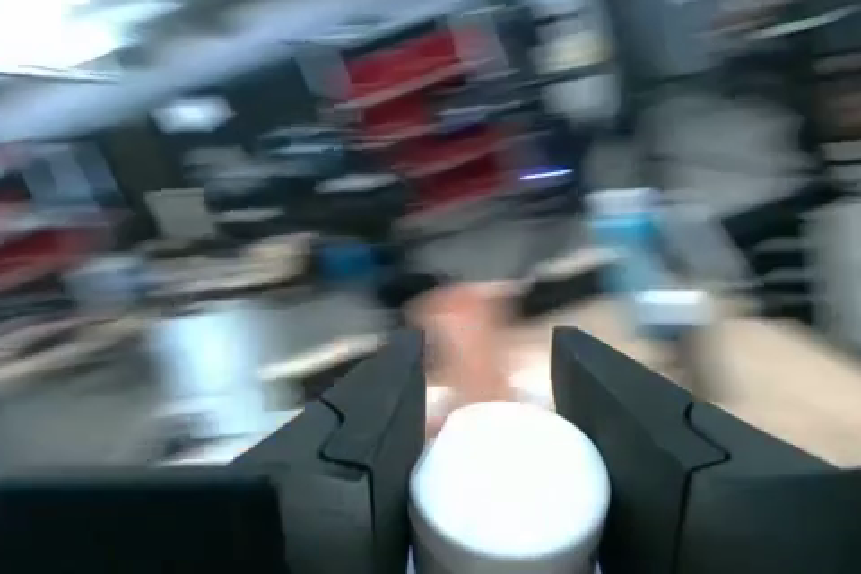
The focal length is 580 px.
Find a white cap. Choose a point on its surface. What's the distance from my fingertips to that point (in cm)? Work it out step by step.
Where the fingertips would meet: pixel (492, 358), depth ≈ 11.0 cm
White cap: pixel (508, 478), depth ≈ 7.4 cm
Forward = object depth − fingertip depth = 7.4 − 11.0 = -3.6 cm
Right of the fingertips ≈ -0.1 cm
Down from the fingertips ≈ 0.9 cm
Distance = √(forward² + right² + down²) = √((-3.6)² + (-0.1)² + 0.9²) = 3.7 cm
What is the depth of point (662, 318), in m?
0.492
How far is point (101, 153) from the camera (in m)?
4.291
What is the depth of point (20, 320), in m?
2.170
